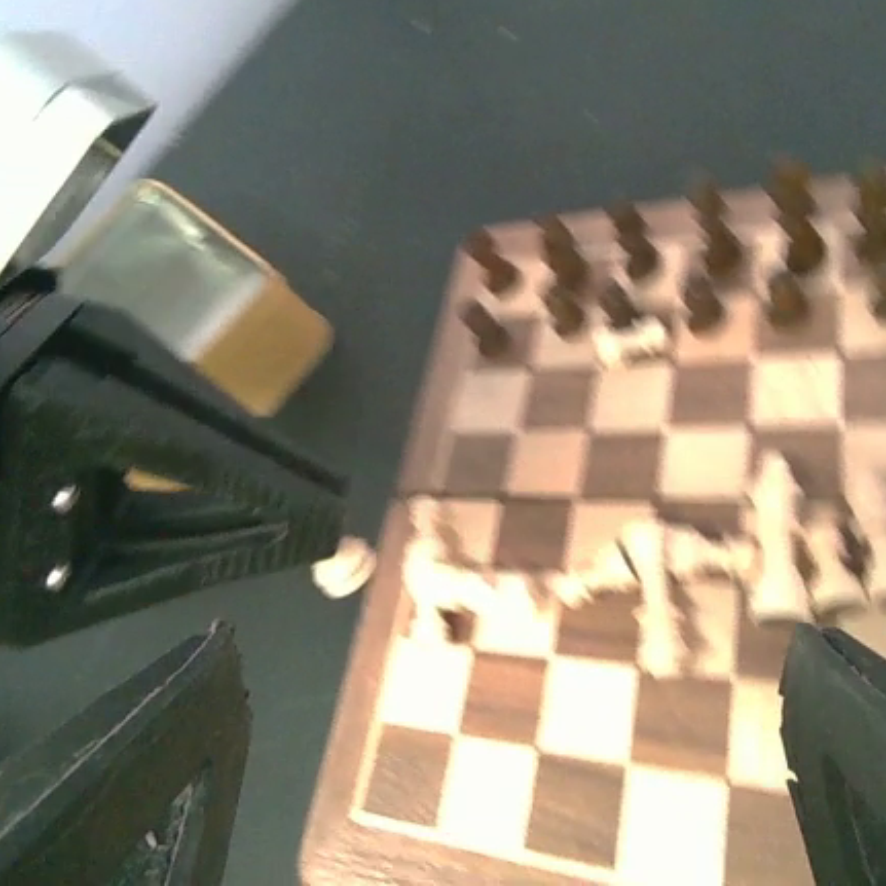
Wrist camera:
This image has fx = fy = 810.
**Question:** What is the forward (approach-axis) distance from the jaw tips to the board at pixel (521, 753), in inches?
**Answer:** 4.5 inches

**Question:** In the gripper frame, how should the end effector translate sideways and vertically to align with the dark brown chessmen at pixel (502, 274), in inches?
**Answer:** Left by 0.1 inches / down by 1.5 inches

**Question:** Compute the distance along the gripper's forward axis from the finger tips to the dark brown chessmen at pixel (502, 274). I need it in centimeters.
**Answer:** 28.0 centimeters

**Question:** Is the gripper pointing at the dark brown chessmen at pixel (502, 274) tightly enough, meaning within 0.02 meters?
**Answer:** No

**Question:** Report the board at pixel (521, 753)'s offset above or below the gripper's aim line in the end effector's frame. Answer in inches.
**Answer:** Down by 5.9 inches

